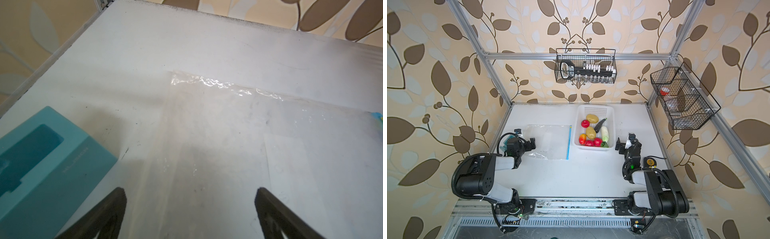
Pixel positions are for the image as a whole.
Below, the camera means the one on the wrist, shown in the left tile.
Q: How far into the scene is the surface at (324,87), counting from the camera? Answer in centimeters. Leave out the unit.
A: 23.4
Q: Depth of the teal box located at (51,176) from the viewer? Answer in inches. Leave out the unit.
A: 3.2
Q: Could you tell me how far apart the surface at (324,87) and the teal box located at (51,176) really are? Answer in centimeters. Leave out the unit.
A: 36.5
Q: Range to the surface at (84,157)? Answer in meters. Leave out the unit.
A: 0.098
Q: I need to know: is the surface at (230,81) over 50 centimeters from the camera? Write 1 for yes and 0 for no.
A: 0
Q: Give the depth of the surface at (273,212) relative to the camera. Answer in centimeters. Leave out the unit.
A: 7.6
